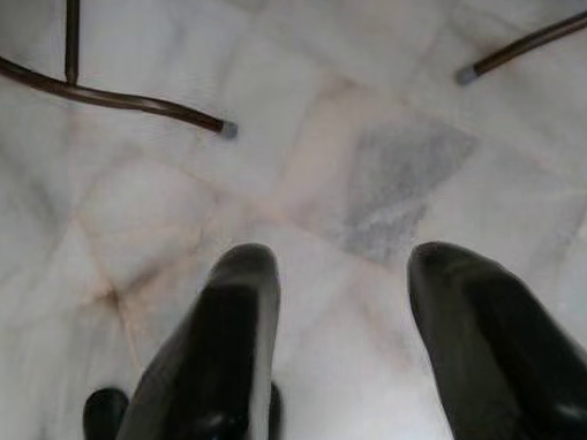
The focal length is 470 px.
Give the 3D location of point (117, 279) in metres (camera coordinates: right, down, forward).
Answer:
(-0.262, 0.089, 0.685)

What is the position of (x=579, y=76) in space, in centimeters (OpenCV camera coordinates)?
(47.0, -23.6, 77.4)

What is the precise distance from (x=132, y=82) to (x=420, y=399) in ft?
2.182

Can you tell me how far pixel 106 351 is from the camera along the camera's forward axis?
65.8cm

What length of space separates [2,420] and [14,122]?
1.559 feet

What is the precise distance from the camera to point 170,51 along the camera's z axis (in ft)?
2.616

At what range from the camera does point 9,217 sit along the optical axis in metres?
0.727

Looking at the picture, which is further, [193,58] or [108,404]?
[193,58]

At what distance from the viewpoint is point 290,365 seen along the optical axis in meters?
0.645

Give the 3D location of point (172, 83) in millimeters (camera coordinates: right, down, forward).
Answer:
(-200, -225, 773)

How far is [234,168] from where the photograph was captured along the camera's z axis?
0.723 m

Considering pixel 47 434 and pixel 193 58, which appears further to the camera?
pixel 193 58

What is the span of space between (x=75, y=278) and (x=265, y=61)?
45.8 centimetres

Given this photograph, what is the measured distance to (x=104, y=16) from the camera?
2.736 feet

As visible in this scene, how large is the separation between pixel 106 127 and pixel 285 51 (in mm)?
321

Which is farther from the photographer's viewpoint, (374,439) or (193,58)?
(193,58)

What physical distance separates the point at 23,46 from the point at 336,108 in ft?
1.887

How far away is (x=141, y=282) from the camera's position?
0.682 meters

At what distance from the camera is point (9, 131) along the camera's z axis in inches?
30.77

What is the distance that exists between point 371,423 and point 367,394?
0.123ft

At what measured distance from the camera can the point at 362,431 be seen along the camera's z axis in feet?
2.030
